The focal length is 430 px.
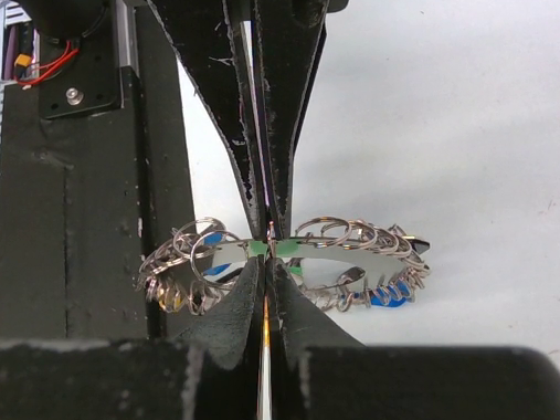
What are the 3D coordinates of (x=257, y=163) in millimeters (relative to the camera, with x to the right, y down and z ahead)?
(-7, -14, 132)

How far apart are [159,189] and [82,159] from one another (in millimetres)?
69

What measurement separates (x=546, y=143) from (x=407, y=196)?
0.371ft

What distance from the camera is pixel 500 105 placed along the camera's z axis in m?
0.340

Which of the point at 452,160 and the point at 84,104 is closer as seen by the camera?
the point at 452,160

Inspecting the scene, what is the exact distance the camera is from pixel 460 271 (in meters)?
0.302

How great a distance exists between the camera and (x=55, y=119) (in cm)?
36.8

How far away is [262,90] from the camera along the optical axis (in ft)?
0.382

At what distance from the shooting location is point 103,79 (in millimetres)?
370

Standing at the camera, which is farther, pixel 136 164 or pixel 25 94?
pixel 25 94

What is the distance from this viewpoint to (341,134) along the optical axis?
34.4 cm

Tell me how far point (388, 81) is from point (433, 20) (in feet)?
0.237

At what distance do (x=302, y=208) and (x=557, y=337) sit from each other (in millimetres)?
191

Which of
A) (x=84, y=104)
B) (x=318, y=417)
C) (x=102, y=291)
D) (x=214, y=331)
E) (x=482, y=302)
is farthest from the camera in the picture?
(x=84, y=104)

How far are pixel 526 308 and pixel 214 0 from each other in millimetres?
287

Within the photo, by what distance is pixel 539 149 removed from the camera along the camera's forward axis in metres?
0.326

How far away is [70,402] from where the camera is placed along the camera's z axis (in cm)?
3.1

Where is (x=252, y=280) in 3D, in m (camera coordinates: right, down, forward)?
(-0.008, 0.019, 0.117)

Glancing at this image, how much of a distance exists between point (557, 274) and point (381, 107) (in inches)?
6.86

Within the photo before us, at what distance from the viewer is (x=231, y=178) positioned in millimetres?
340

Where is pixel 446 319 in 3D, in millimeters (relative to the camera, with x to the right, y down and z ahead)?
(113, 74, 293)

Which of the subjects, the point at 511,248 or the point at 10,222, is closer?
the point at 511,248

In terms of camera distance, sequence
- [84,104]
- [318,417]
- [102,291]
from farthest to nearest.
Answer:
[84,104] → [102,291] → [318,417]
